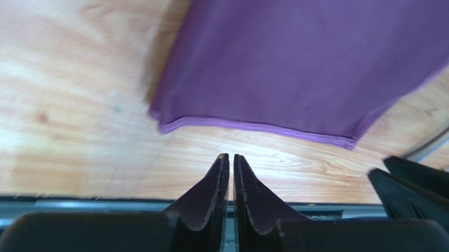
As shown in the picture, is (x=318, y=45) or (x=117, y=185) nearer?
(x=318, y=45)

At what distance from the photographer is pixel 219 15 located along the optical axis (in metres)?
0.168

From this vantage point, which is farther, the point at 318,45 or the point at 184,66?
the point at 318,45

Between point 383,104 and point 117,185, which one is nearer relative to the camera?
point 117,185

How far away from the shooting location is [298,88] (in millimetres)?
235

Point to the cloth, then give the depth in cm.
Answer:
[330,48], 21.3 cm

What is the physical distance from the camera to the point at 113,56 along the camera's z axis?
16.7cm

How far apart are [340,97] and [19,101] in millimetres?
246

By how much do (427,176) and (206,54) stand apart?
231 millimetres

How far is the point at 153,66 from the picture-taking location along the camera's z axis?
7.08 inches

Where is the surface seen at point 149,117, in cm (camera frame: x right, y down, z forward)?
(-5.5, -0.6, 21.1)

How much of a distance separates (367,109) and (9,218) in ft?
1.132

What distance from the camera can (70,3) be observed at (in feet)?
0.461

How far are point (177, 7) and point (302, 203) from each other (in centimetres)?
35.5

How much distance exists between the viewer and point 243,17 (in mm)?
173

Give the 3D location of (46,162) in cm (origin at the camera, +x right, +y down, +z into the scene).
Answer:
(-13.1, 2.7, 21.3)

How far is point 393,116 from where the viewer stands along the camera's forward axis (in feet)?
1.046

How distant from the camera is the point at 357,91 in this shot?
262mm
